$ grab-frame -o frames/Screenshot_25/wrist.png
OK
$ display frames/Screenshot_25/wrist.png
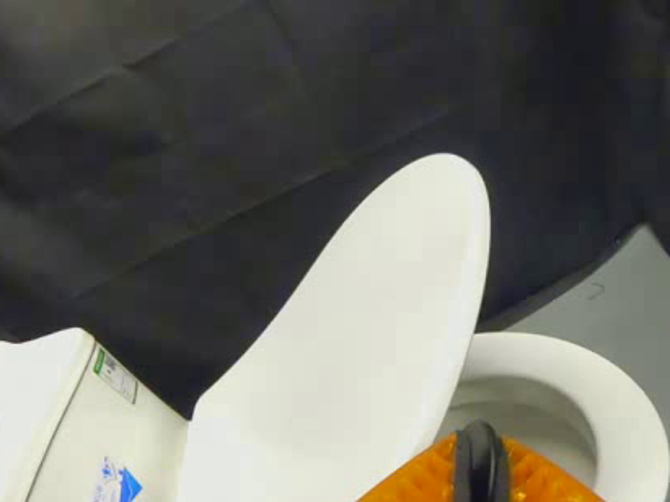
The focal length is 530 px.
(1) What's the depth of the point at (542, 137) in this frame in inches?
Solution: 40.9
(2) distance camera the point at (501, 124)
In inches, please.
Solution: 40.0
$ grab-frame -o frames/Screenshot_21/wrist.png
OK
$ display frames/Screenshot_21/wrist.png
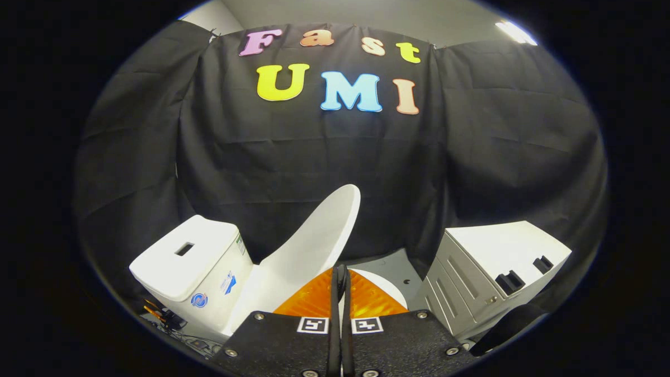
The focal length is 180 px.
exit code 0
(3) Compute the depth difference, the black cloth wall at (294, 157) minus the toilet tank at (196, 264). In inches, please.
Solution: 28.4
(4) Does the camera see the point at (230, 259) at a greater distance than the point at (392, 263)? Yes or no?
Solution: No
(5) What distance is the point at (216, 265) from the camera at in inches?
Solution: 12.2
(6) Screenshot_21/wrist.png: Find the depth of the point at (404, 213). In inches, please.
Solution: 46.7
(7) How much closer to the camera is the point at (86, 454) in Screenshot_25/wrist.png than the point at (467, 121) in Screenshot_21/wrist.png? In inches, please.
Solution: 16.4
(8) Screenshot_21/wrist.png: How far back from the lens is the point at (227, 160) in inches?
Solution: 37.2
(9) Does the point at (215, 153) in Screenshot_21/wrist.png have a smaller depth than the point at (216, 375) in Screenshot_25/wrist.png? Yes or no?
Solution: Yes
